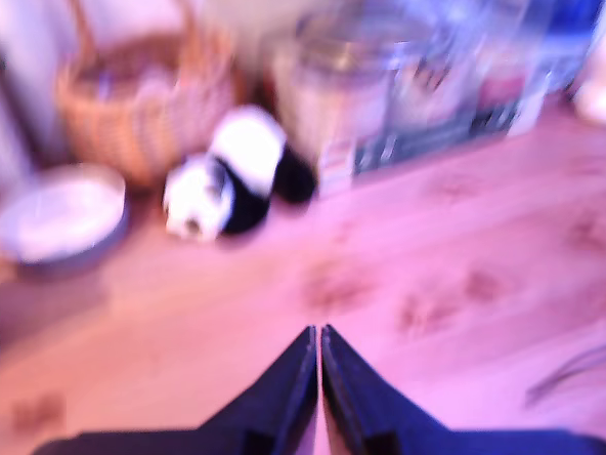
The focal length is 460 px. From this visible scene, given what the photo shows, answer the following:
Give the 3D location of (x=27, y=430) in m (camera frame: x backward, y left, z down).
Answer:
(-0.315, 0.189, 0.139)

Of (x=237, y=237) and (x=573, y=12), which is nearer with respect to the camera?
(x=237, y=237)

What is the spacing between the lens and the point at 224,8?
0.583m

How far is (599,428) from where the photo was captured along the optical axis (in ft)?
0.974

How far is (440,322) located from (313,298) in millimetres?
105

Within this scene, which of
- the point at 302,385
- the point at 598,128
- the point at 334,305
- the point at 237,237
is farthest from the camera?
the point at 598,128

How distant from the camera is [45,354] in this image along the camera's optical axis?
36.4cm

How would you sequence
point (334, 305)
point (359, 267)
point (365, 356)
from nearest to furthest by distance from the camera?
point (365, 356) → point (334, 305) → point (359, 267)

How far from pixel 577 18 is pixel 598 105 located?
11.4cm

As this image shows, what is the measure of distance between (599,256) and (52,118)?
590 mm

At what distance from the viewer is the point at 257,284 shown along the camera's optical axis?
1.348 ft

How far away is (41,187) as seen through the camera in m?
0.490

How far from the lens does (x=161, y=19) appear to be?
56.5 cm

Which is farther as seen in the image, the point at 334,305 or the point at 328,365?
the point at 334,305

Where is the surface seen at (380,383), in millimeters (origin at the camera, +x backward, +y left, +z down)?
(-94, -16, 32)

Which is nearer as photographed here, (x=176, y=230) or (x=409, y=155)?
(x=176, y=230)

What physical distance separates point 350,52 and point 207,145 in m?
0.180

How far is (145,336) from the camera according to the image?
0.372 meters

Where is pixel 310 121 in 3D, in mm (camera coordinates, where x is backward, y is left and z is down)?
(-487, -8, -111)

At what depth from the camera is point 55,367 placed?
1.159 ft

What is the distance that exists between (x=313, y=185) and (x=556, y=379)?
11.23 inches

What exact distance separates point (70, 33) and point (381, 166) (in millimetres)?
375

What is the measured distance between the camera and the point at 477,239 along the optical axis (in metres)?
0.441
